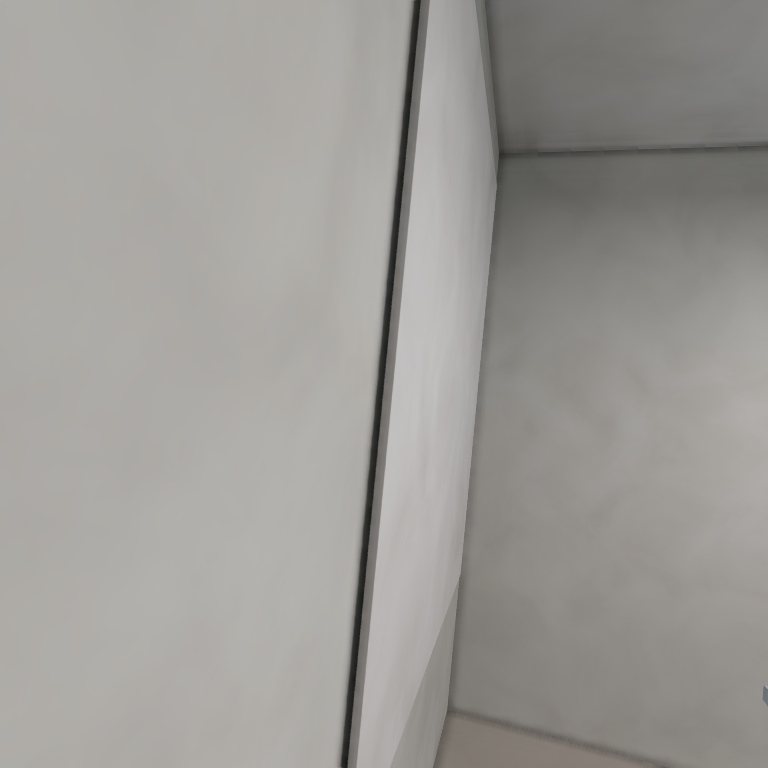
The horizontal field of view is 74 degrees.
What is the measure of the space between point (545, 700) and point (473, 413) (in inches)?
51.91

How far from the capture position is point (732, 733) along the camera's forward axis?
2.023m

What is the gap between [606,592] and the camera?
2162mm

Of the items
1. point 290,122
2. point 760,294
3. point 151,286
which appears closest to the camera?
point 151,286

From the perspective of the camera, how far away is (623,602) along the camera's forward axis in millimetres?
2143

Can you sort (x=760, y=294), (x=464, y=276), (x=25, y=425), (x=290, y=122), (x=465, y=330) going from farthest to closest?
(x=760, y=294), (x=465, y=330), (x=464, y=276), (x=290, y=122), (x=25, y=425)

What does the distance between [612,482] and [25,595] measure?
2.272 m

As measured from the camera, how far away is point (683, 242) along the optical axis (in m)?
2.135

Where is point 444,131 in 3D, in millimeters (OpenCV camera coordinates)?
(110, -461, 933)

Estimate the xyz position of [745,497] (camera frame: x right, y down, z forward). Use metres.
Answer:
(1.445, 0.454, 2.041)

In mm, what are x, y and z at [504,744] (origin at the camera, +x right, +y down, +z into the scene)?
(500, 1497, 2121)

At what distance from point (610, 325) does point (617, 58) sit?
3.263ft

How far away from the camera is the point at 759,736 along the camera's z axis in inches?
78.70

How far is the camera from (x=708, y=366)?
2.093m

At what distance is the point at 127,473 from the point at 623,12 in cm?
180.8

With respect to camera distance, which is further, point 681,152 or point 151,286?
point 681,152

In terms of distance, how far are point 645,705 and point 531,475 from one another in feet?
3.369

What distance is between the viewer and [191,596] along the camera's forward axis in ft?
1.148

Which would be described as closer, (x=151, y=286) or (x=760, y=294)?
(x=151, y=286)

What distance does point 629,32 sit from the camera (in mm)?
1526

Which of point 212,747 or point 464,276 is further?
point 464,276

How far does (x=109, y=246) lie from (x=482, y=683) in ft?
8.304

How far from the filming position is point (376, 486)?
738mm
